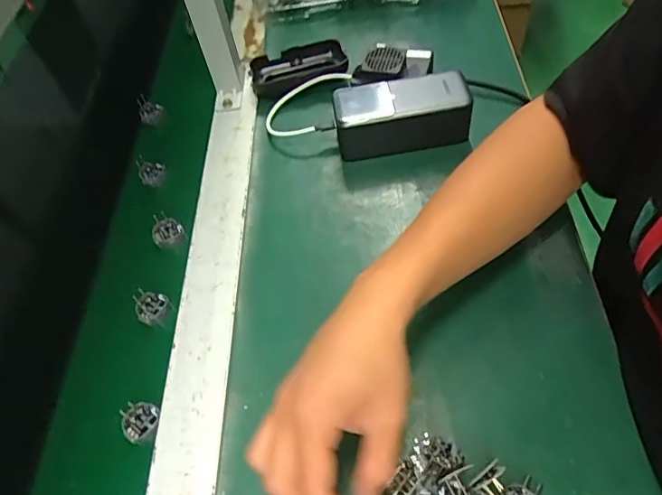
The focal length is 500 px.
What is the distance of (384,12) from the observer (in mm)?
650

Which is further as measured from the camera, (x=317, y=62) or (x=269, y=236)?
(x=317, y=62)

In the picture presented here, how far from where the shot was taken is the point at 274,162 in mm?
519

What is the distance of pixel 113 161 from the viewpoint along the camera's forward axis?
3.685 ft

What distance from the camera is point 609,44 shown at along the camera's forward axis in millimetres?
325

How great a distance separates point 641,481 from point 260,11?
625mm

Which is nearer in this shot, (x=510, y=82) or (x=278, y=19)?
(x=510, y=82)

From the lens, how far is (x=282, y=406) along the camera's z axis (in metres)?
0.294

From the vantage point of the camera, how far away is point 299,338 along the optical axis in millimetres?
415

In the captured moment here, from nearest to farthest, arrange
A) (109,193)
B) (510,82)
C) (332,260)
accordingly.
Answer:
1. (332,260)
2. (510,82)
3. (109,193)

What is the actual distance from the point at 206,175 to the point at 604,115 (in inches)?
14.01

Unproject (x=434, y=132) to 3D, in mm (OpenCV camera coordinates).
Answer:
(101, -112, 489)

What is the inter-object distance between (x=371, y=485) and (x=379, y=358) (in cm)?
7.3

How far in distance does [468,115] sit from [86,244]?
711 millimetres

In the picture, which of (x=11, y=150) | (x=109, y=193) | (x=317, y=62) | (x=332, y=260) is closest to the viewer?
(x=332, y=260)

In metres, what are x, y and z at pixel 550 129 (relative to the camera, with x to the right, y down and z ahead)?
(0.159, -0.086, 0.366)

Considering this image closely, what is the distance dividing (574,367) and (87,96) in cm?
96.0

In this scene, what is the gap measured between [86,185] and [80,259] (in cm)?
33.2

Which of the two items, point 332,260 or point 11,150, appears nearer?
point 332,260

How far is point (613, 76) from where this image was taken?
316mm

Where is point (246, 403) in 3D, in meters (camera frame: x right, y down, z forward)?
(-0.064, 0.119, 0.384)

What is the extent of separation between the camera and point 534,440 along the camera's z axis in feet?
1.134

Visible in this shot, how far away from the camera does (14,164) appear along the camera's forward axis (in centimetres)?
110.6
